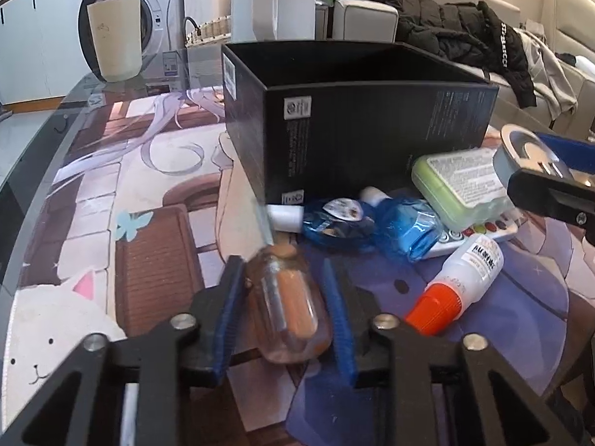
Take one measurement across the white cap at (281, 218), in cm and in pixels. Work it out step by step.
Physical size ~ 1.7 cm
Edges: (269, 218), (303, 219)
Size in pixels = sqrt((303 - 269)**2 + (219 - 218)**2) = 34 px
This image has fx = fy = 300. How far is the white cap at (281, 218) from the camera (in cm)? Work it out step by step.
Depth = focal length * physical size / size in pixels = 300 * 1.7 / 34 = 15.0 cm
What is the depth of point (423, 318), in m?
0.099
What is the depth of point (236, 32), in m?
0.438
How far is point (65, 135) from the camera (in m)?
0.247
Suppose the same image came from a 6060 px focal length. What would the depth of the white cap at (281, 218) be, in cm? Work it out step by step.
Depth = focal length * physical size / size in pixels = 6060 * 1.7 / 34 = 303.0 cm
